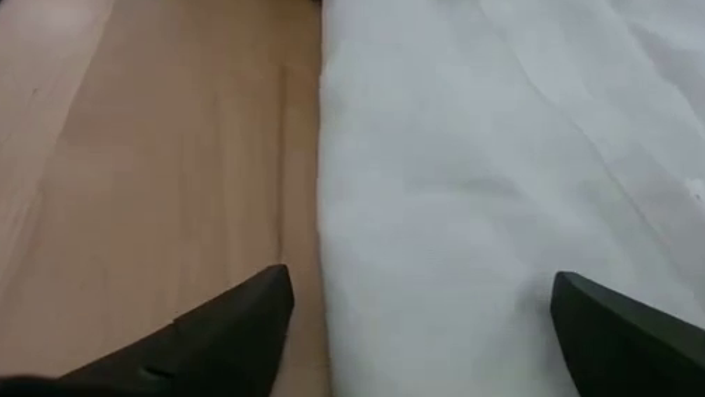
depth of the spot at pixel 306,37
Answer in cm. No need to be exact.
18 centimeters
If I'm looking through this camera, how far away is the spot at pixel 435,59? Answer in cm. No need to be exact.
16 centimeters
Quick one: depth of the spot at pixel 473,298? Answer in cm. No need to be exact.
11 centimeters
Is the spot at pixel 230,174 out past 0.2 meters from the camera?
nope
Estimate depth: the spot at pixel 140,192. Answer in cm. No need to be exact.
13 centimeters
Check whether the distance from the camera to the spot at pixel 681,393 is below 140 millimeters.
yep
